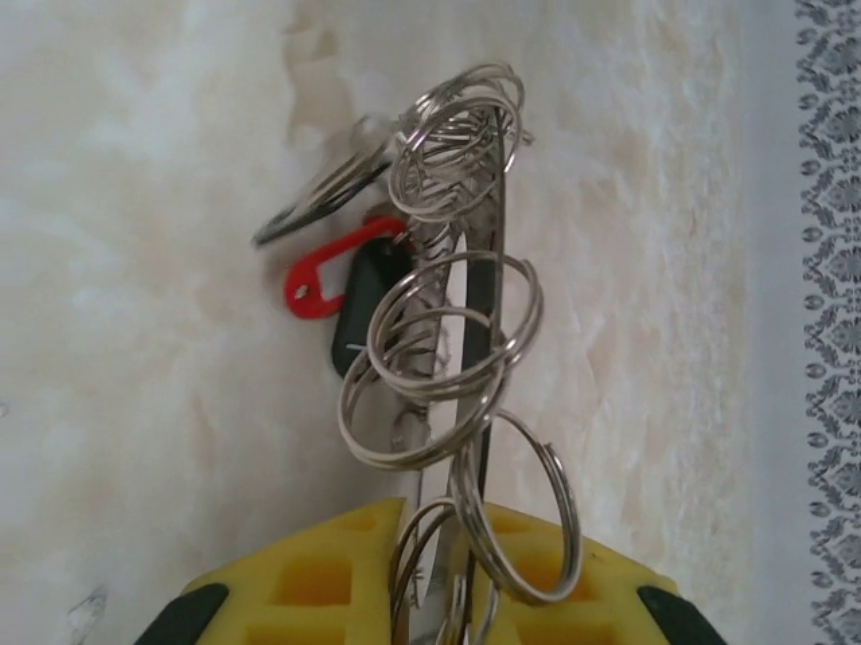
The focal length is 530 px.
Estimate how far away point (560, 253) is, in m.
0.264
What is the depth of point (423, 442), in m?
0.184
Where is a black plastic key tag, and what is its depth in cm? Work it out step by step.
Location: (381, 261)
Opposite edges: (331, 348), (394, 243)
Span in pixels = √((394 - 331)² + (348 - 243)²) = 122 px
Actual span ≈ 4.0 cm
Depth = focal length × actual span / span in pixels = 530 × 4.0 / 122 = 17.4 cm
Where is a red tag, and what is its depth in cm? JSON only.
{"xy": [306, 301], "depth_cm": 16.3}
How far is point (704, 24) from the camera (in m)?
0.412
